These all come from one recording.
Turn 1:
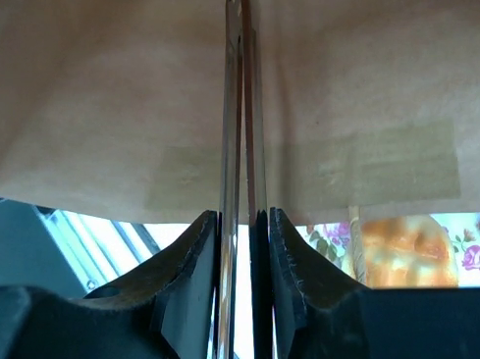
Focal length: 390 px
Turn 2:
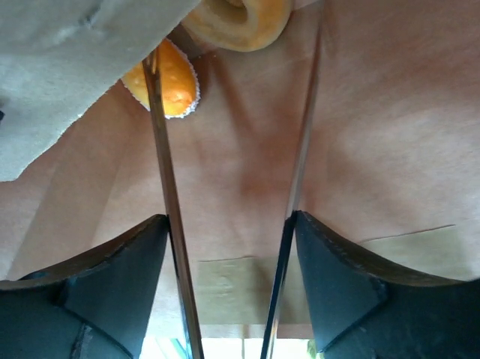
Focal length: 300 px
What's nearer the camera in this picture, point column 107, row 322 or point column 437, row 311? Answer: point column 437, row 311
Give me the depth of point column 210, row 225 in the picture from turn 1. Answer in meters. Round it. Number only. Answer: 0.13
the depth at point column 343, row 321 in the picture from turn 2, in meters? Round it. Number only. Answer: 0.08
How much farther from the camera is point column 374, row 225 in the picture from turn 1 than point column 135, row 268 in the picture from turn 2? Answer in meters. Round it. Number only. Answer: 0.15
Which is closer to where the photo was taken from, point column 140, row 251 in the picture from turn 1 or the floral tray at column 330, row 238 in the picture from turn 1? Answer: floral tray at column 330, row 238 in the picture from turn 1
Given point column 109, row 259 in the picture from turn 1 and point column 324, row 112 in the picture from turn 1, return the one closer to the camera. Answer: point column 324, row 112 in the picture from turn 1
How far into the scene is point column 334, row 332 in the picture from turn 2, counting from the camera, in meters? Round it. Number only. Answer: 0.09
